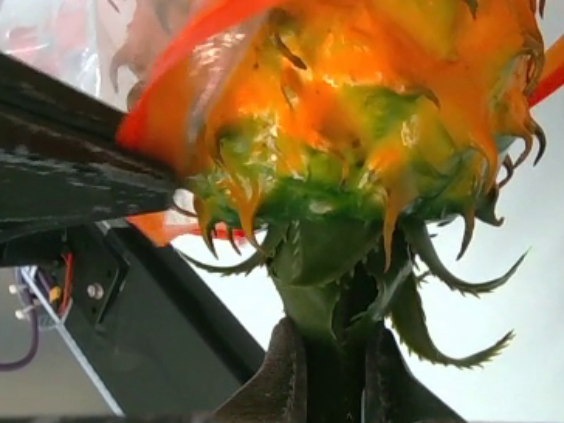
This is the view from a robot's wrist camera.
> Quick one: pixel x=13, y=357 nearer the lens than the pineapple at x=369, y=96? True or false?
False
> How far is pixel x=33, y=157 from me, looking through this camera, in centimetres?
9.5 centimetres
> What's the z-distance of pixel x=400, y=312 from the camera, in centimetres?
12.7 centimetres
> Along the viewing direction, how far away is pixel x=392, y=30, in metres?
0.099 metres
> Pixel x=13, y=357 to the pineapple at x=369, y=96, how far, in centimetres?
64.8 centimetres
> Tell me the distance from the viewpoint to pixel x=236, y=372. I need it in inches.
17.4 inches
